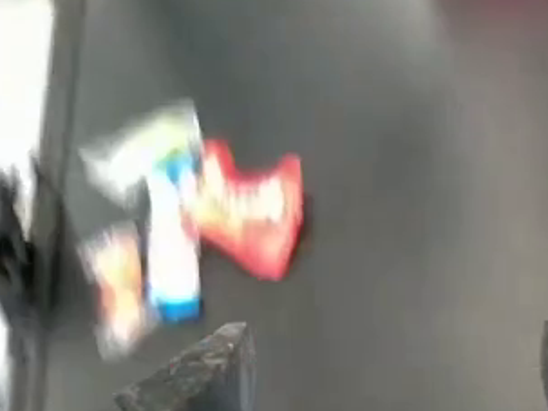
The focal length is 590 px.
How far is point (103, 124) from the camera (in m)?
0.408
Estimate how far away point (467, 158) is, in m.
0.352
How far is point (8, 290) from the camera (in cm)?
31.9
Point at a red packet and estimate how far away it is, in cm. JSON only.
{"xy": [248, 203], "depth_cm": 33.6}
